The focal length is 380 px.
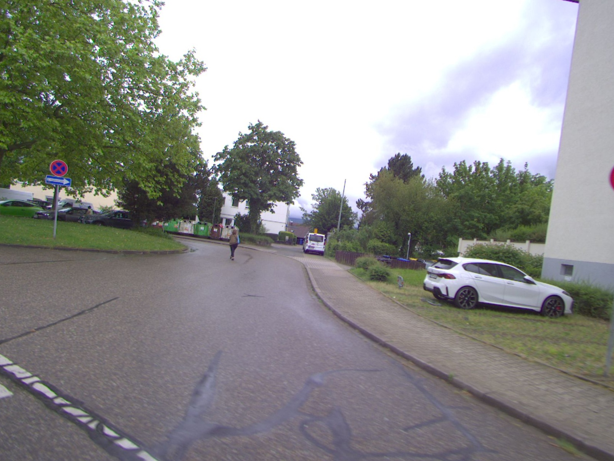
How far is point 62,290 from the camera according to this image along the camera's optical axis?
742cm

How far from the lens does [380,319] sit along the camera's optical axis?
8.25 m

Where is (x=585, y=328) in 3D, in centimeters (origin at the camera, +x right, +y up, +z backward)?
(747, -253, -996)

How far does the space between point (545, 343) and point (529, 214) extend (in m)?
33.6

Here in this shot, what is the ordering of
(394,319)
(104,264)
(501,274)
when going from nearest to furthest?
(394,319) → (501,274) → (104,264)

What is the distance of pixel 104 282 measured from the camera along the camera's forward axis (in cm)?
878

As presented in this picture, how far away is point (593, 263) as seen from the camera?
522 inches

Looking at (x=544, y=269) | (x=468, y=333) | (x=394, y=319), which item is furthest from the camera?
(x=544, y=269)

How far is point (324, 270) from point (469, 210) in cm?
2688

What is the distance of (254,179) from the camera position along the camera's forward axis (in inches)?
1520

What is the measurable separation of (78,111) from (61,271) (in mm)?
12607

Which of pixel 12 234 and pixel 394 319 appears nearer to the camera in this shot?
pixel 394 319

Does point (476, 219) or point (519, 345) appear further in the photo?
point (476, 219)

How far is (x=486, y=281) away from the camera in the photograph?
1079cm

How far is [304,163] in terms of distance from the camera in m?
42.7

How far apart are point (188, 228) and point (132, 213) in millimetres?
12167

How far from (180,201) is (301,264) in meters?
9.31

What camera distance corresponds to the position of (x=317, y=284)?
13359 millimetres

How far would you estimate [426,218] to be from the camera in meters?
38.9

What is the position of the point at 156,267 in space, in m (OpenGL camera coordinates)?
(-4.97, -1.20, -12.60)

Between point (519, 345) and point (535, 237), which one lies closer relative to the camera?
point (519, 345)

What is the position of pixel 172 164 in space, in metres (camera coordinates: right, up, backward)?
(-8.74, 4.10, -24.90)

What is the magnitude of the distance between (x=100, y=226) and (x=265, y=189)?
20.5 m
